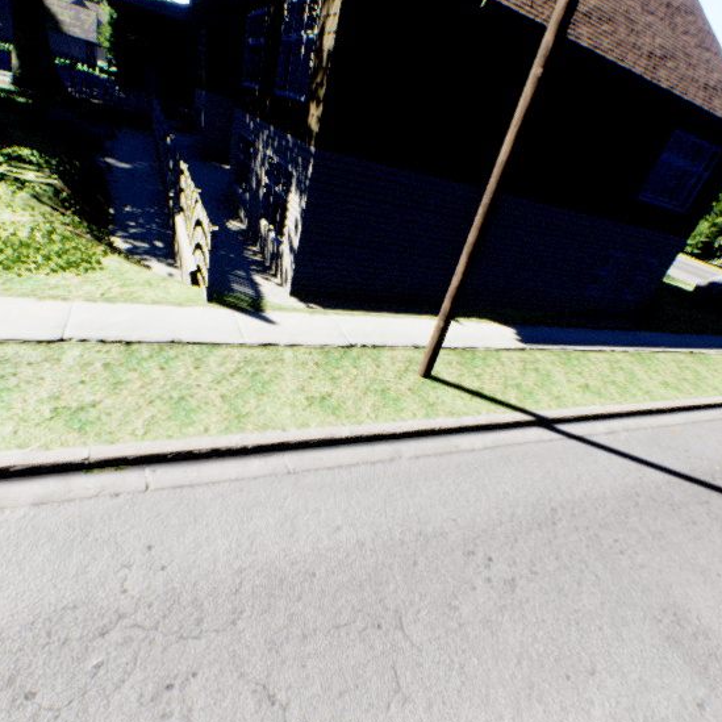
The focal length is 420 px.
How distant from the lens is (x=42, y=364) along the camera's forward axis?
15.3 feet

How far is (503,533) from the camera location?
173 inches

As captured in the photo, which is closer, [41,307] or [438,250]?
[41,307]

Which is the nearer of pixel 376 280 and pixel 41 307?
pixel 41 307

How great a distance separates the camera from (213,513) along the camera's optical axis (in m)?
3.73

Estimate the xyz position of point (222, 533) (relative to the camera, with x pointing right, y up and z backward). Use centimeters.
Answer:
(-120, -149, -358)

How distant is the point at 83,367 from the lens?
4808mm

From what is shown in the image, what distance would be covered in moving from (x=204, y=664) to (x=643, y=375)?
32.6ft

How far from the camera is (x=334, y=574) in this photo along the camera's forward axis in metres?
3.51

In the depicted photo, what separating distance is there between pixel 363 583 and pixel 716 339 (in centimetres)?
1581

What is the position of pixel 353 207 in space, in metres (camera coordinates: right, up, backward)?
(-0.20, 3.74, -10.35)

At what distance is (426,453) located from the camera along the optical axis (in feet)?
17.2

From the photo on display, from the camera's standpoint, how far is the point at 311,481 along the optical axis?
14.3ft

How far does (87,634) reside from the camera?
269 centimetres

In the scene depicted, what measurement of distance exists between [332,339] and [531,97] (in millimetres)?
4160

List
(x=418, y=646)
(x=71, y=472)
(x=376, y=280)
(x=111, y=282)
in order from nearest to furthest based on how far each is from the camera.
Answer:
(x=418, y=646), (x=71, y=472), (x=111, y=282), (x=376, y=280)

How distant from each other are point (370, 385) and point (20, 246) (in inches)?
257

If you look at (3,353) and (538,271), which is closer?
(3,353)

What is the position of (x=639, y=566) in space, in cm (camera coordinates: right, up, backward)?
(298, -220, -449)

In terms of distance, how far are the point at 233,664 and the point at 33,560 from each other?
5.45 feet

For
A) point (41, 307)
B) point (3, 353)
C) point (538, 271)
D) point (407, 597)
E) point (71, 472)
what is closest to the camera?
point (407, 597)

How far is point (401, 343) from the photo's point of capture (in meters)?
7.57

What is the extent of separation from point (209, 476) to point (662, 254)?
18469mm
